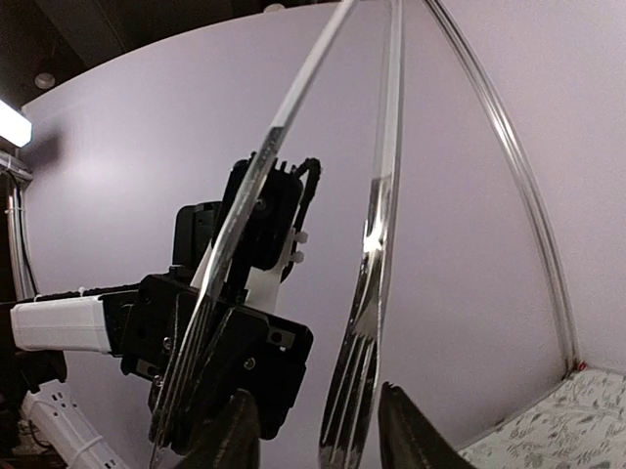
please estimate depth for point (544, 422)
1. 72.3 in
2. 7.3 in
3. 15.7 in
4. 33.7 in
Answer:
3
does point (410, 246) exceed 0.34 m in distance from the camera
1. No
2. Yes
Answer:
2
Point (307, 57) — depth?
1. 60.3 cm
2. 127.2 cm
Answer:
1
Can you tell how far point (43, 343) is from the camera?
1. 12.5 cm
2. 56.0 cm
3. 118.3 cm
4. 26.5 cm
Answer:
4
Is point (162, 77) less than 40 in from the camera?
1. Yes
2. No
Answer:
1
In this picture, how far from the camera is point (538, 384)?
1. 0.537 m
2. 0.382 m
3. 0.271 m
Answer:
1
